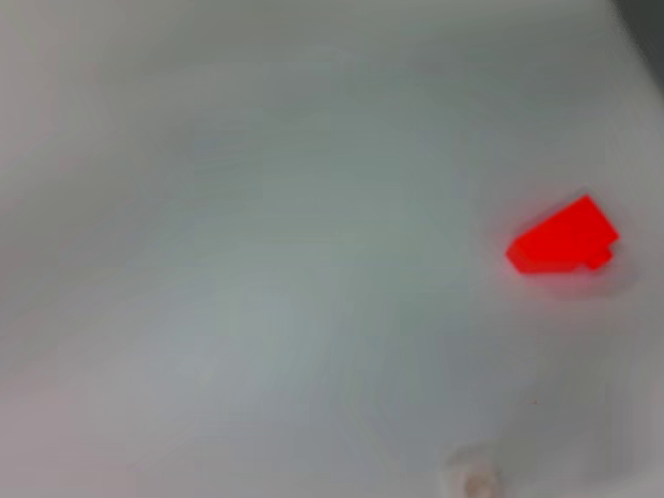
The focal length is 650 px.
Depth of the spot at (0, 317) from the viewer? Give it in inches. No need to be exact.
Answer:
10 inches
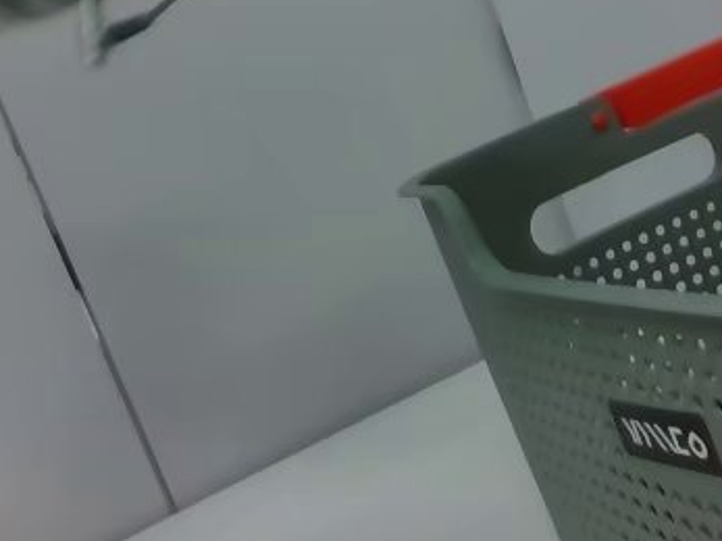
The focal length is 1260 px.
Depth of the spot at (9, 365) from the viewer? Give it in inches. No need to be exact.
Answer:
34 inches
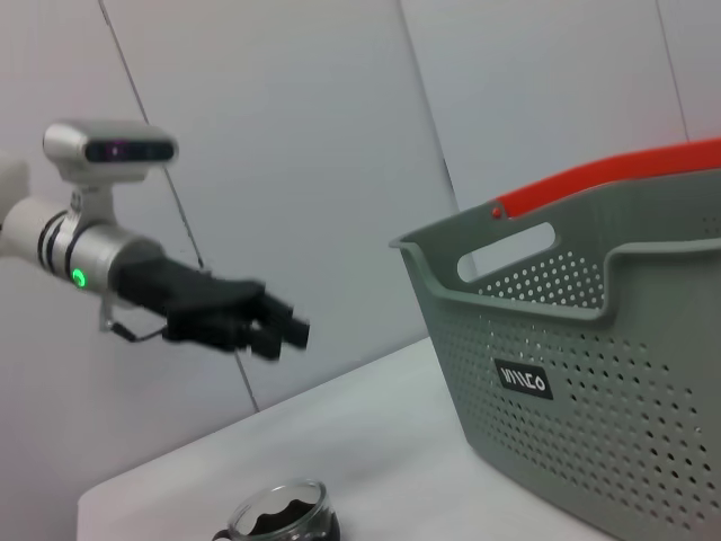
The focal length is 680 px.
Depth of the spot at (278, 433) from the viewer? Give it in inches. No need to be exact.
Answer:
31 inches
